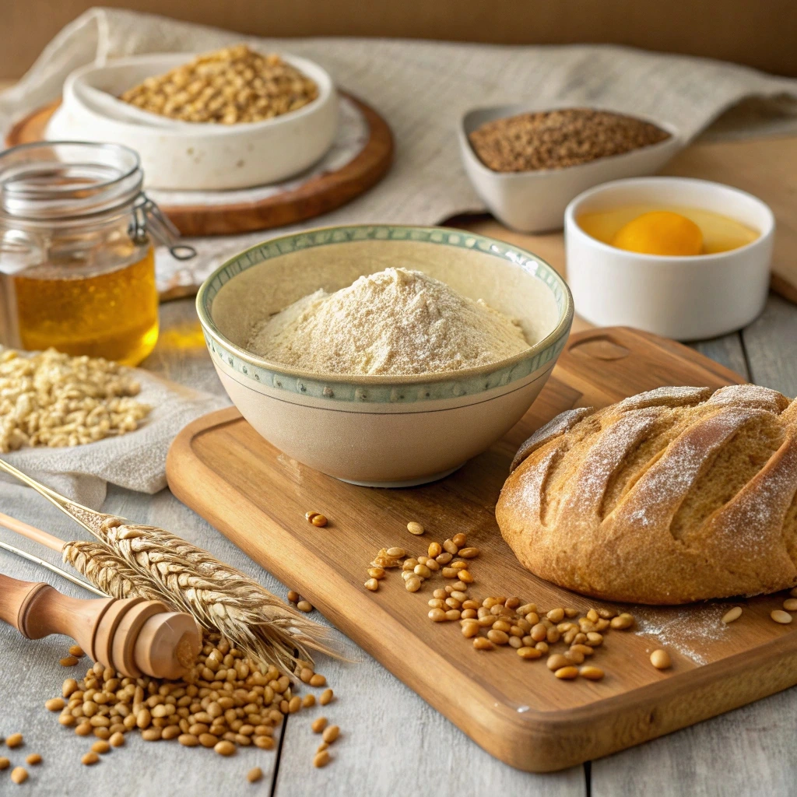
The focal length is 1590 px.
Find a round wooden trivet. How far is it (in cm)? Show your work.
Position in the image: (270, 206)
Opposite edges: (5, 142), (372, 184)
Apparent size = √((372 − 5)² + (184 − 142)²) = 369 px
Actual size ≈ 21.3 cm
Distance = focal length × actual size / apparent size = 1590 × 21.3 / 369 = 91.8 cm
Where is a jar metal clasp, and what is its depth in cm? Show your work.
Position in the image: (157, 228)
Opposite edges: (133, 205), (190, 259)
Apparent size = √((190 − 133)² + (259 − 205)²) = 79 px
Actual size ≈ 4.0 cm
Distance = focal length × actual size / apparent size = 1590 × 4.0 / 79 = 80.5 cm
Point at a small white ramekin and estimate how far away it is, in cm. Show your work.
Position in the image: (669, 277)
Opposite edges: (567, 260), (768, 268)
Apparent size = √((768 − 567)² + (268 − 260)²) = 201 px
Actual size ≈ 10.1 cm
Distance = focal length × actual size / apparent size = 1590 × 10.1 / 201 = 79.9 cm
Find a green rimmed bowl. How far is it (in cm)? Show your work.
Position in the image: (382, 403)
Opposite edges: (209, 349), (560, 349)
Apparent size = 560 − 209 = 351 px
Actual size ≈ 14.3 cm
Distance = focal length × actual size / apparent size = 1590 × 14.3 / 351 = 64.8 cm
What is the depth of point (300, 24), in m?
1.114
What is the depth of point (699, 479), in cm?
60.6
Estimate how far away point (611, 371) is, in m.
0.750
